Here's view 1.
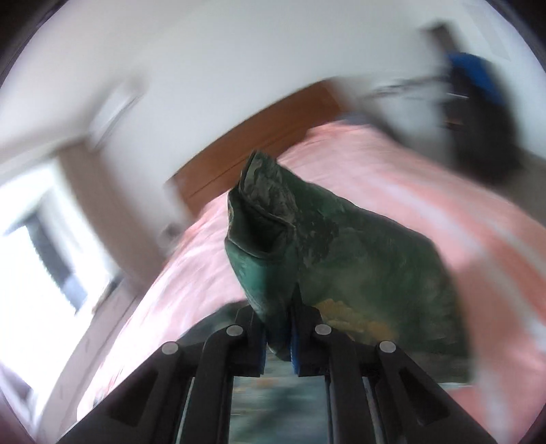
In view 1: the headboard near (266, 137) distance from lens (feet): 5.3
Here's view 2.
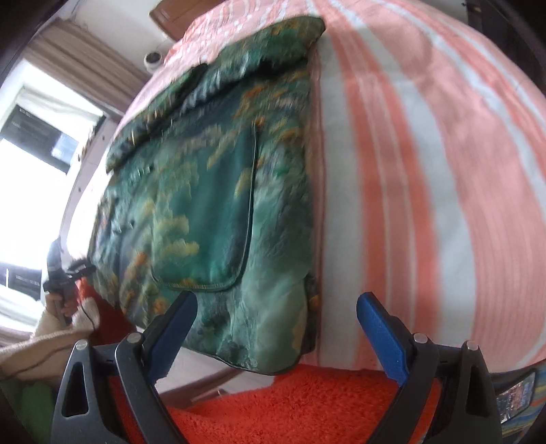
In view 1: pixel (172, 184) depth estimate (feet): 6.2
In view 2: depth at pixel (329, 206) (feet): 0.5
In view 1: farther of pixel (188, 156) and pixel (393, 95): pixel (188, 156)
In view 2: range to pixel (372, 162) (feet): 0.5
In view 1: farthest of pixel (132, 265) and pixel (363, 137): pixel (132, 265)
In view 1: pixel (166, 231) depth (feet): 6.9
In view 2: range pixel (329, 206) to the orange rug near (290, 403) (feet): 0.5
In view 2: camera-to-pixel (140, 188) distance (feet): 0.9
